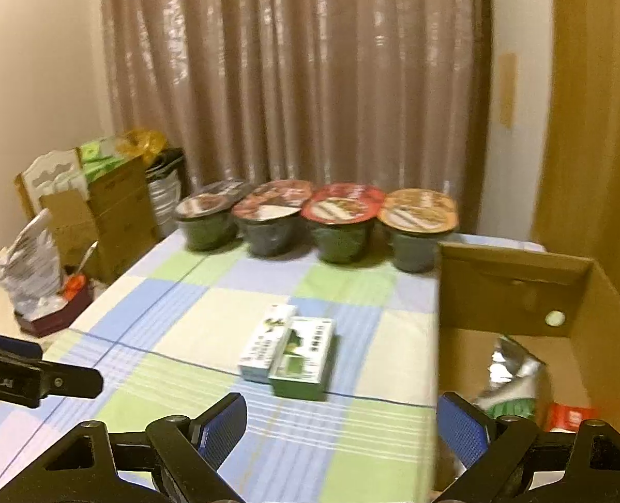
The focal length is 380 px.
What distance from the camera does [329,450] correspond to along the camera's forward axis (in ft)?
1.14

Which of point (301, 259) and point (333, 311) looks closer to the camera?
point (333, 311)

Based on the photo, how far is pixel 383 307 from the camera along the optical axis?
1.828ft

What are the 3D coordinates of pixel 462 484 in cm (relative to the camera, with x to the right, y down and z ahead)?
(2.7, 4.2, 5.7)

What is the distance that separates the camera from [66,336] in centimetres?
54.2

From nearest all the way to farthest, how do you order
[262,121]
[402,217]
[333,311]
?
[333,311]
[402,217]
[262,121]

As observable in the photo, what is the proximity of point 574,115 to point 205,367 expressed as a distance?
2.485 ft

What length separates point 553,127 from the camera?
59.9cm

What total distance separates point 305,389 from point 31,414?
0.38 metres

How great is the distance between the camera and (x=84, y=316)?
58.9 cm

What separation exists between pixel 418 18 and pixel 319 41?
0.40 m

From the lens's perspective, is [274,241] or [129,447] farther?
[274,241]

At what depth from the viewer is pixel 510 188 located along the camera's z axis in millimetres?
939

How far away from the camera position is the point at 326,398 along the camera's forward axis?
41.0 centimetres

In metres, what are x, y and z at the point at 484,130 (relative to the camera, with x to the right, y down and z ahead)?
(0.691, -0.511, 1.411)

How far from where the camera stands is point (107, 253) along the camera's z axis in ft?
4.16

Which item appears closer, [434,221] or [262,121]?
[434,221]

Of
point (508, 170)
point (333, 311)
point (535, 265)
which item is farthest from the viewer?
point (508, 170)

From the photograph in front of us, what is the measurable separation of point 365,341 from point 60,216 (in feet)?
3.93

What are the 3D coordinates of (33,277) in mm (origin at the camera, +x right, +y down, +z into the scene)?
(-937, 51, 1069)

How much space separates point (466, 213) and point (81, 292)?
150.7 cm

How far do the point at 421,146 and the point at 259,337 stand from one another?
4.191 ft

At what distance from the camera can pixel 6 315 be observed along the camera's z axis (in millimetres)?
1068
